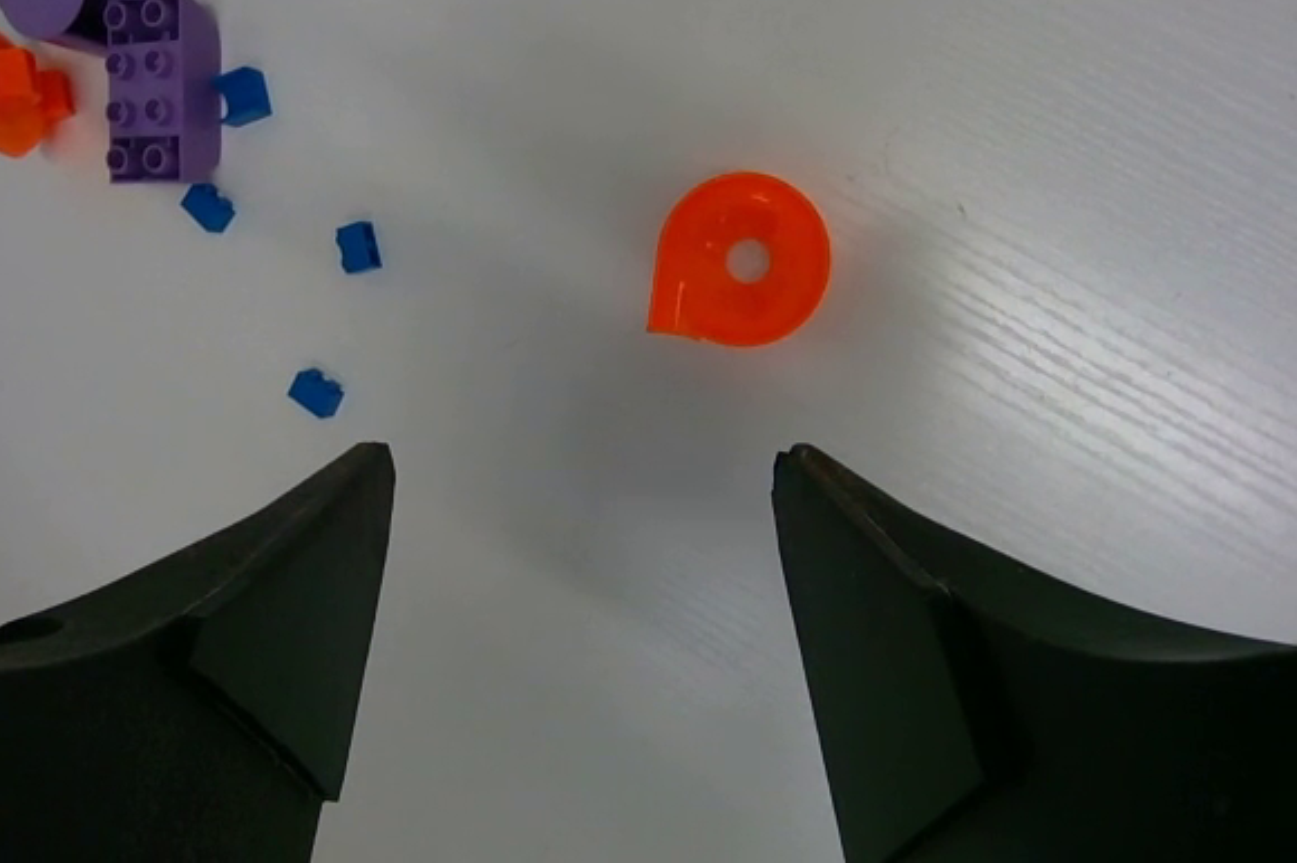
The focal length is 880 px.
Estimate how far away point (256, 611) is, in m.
0.089
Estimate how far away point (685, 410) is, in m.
0.263
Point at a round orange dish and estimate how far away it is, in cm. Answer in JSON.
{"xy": [703, 302], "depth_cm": 24.8}
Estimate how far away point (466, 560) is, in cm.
28.8
